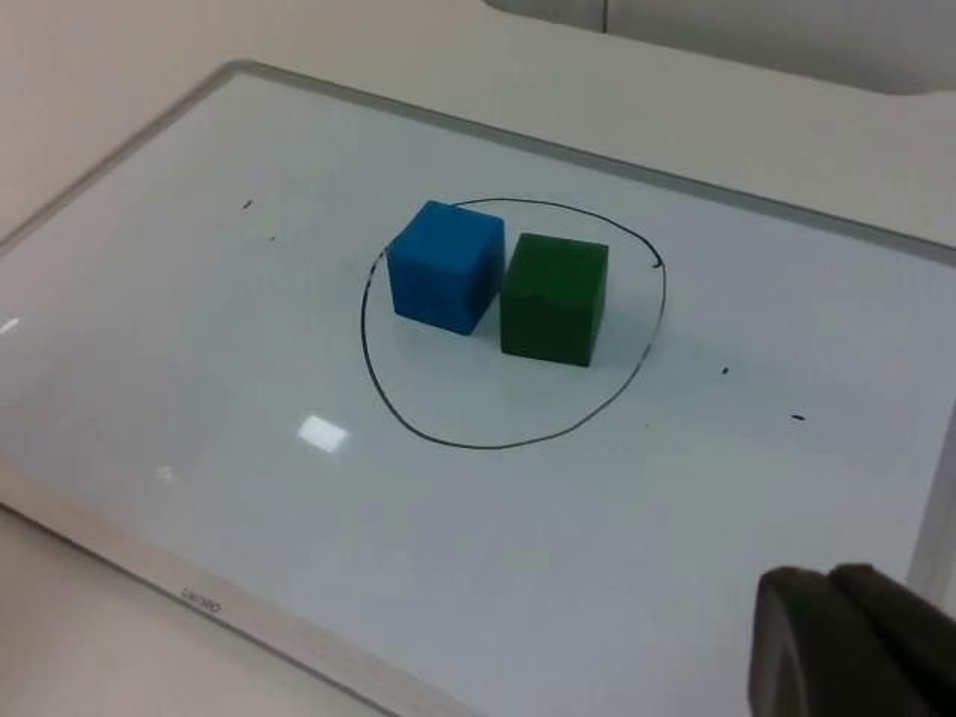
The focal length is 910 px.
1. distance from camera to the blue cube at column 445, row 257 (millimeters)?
492
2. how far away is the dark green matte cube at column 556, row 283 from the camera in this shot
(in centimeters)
47.6
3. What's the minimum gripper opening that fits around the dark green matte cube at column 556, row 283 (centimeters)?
5.5
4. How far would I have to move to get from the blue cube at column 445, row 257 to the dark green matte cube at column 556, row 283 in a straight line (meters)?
0.063
